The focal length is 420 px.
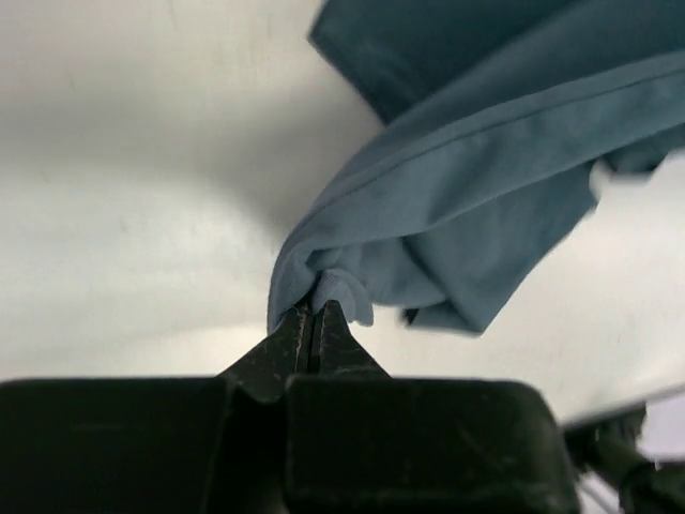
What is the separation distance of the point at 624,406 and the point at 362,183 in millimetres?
591

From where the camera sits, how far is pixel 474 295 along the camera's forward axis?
349 millimetres

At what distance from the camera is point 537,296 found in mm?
423

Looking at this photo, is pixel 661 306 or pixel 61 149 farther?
pixel 661 306

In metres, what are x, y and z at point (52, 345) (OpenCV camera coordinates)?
(-0.178, 0.053, 0.262)

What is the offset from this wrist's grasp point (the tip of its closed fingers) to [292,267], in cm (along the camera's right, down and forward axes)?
(-0.9, -1.5, -0.4)

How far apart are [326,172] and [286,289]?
0.17 m

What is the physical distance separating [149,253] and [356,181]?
0.507ft

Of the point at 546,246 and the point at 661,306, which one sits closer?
the point at 546,246

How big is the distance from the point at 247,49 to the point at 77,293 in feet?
0.60

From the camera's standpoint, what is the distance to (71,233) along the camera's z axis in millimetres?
245

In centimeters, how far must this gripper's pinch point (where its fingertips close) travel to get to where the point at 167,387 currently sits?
11.5

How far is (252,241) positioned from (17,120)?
14.4cm

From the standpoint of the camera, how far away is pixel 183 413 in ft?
0.11

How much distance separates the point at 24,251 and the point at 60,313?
43 mm

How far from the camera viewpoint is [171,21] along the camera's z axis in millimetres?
229

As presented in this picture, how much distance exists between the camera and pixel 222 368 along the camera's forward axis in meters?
0.31

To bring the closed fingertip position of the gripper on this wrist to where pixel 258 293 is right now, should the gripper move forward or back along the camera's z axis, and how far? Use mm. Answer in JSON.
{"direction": "forward", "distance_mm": 155}

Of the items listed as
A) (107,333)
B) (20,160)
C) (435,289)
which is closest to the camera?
(20,160)

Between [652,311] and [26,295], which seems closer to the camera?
[26,295]

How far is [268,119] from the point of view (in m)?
0.27

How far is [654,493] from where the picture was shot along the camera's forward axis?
0.46 meters

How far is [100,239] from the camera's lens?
0.25 metres

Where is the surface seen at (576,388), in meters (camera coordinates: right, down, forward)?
(0.295, 0.155, 0.507)

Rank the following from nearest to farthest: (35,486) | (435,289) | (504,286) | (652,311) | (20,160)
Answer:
(35,486) < (20,160) < (435,289) < (504,286) < (652,311)

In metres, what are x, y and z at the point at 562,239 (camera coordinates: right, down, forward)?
(0.216, -0.021, 0.395)

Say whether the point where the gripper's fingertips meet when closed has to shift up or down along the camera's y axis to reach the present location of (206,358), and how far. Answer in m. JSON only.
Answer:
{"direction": "down", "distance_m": 0.054}
